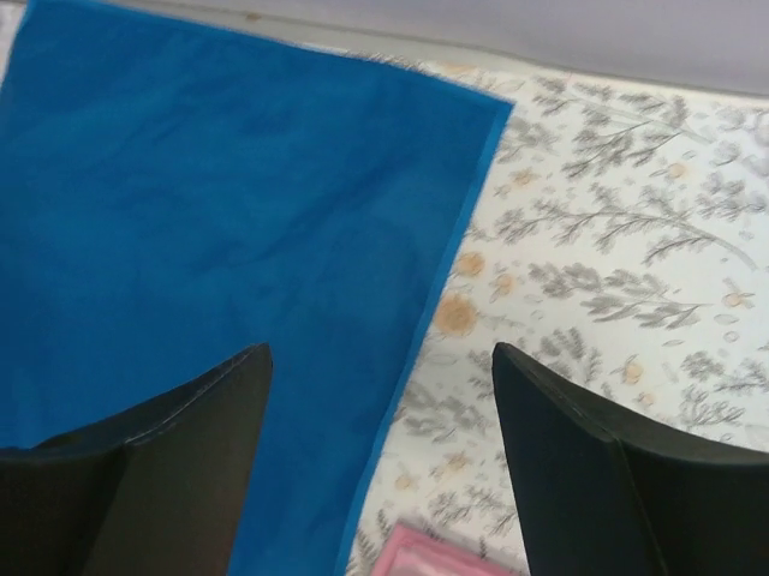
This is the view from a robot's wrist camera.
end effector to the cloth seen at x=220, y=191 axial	9 in
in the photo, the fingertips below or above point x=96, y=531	above
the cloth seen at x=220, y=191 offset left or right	5 in to the left
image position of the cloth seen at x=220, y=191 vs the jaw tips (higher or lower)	higher
